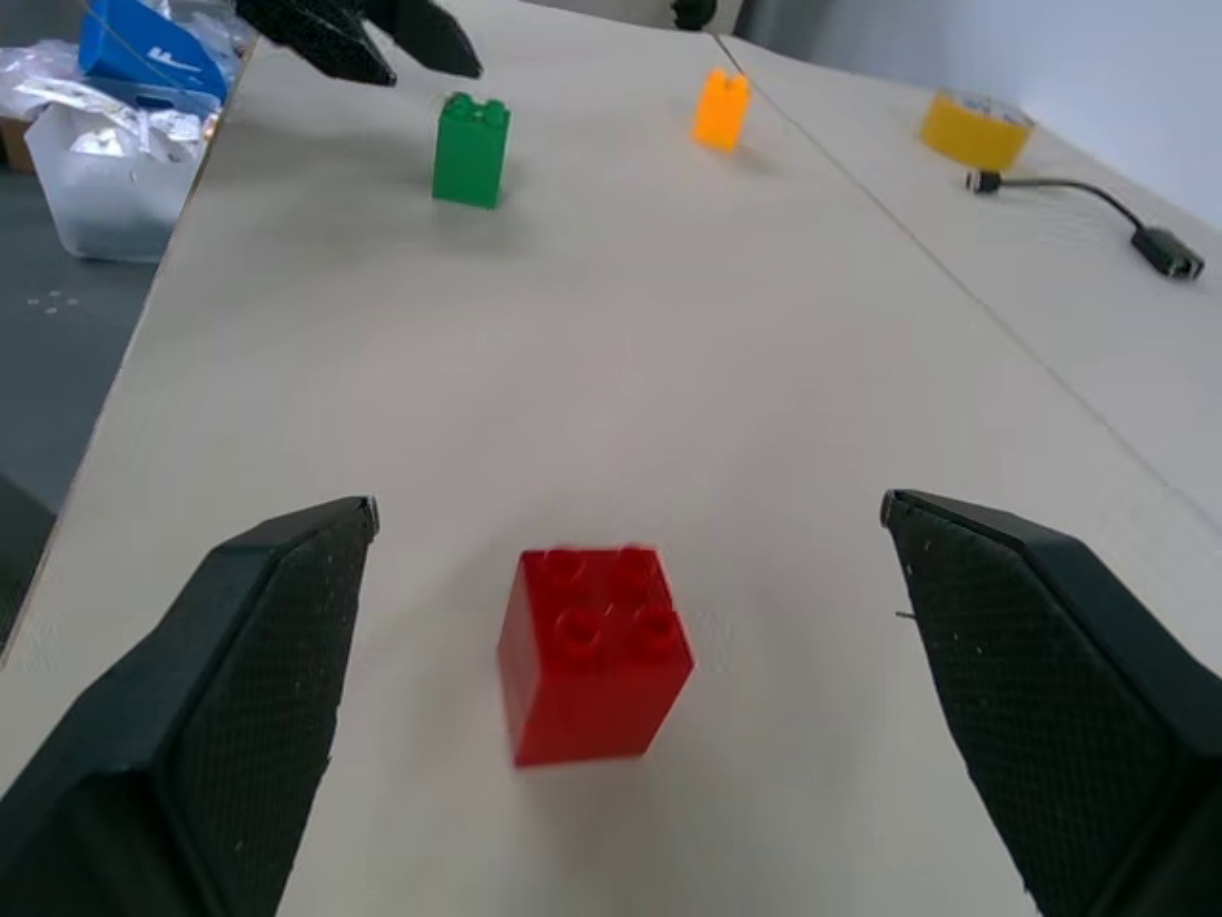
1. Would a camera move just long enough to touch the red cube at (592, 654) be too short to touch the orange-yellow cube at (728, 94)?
Yes
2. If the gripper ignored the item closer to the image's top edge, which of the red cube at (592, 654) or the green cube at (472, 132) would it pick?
The red cube
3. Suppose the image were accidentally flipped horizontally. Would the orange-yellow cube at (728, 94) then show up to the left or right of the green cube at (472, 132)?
Left
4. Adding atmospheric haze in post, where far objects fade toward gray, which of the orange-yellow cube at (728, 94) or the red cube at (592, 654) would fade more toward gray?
The orange-yellow cube
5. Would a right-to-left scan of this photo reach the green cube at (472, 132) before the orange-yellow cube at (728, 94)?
No
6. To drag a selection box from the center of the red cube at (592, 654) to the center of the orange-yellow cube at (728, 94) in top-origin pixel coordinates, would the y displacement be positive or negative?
Negative
